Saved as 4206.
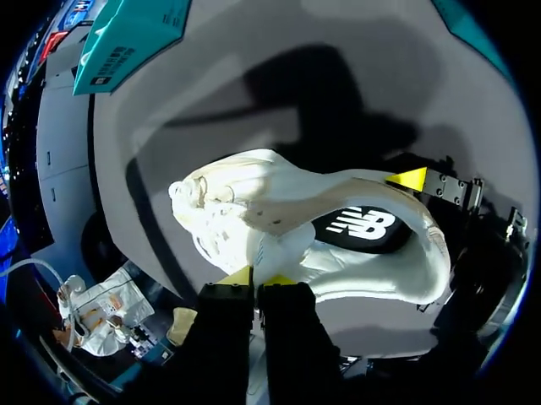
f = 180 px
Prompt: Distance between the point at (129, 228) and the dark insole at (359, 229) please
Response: Taking depth into account, the point at (129, 228) and the dark insole at (359, 229) are 594 mm apart.

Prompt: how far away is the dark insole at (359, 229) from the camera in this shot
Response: Looking through the camera, the dark insole at (359, 229) is about 137 mm away.

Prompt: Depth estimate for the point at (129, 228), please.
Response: The estimated depth of the point at (129, 228) from the camera is 441 mm.

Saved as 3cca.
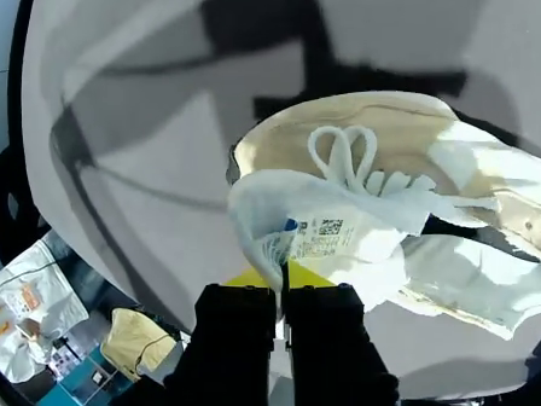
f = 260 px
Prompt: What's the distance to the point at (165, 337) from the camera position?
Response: Along the camera's viewing axis, the point at (165, 337) is 1325 mm out.

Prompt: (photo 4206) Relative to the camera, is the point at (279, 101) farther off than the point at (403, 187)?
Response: Yes.

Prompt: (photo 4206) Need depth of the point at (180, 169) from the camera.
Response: Measured from the camera, the point at (180, 169) is 260 mm away.

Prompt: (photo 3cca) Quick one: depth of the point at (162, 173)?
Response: Relative to the camera, the point at (162, 173) sits at a depth of 245 mm.

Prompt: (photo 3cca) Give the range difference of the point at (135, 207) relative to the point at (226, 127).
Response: The additional distance from the camera to the point at (135, 207), beyond the point at (226, 127), is 84 mm.

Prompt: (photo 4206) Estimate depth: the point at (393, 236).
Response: From the lens, the point at (393, 236) is about 123 mm away.

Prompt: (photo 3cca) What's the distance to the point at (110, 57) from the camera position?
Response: The camera is separated from the point at (110, 57) by 216 mm.

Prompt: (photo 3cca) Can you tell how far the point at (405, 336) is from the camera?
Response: Along the camera's viewing axis, the point at (405, 336) is 227 mm out.

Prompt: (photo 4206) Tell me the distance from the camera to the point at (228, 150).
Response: The point at (228, 150) is at a depth of 214 mm.

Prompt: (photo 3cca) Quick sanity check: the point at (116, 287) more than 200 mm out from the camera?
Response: Yes.

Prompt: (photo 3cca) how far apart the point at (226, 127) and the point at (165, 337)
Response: In the real scene, the point at (226, 127) and the point at (165, 337) are separated by 1567 mm, point to point.

